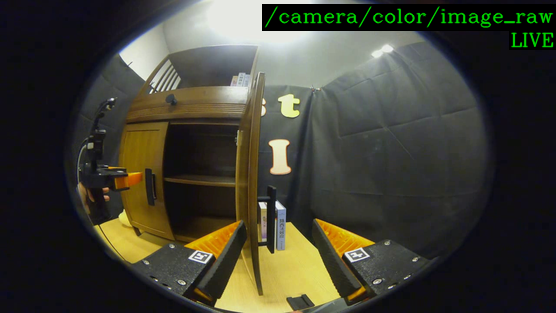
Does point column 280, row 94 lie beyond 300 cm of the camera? no
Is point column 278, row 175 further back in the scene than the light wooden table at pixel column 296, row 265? yes
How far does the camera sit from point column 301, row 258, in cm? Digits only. 45.6
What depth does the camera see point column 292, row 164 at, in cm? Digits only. 118.1
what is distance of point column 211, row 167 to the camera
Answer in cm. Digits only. 73.8
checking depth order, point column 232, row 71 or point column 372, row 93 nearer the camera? point column 372, row 93
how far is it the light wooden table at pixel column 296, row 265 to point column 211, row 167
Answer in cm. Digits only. 71.6
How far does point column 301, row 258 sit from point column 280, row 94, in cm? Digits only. 144.7
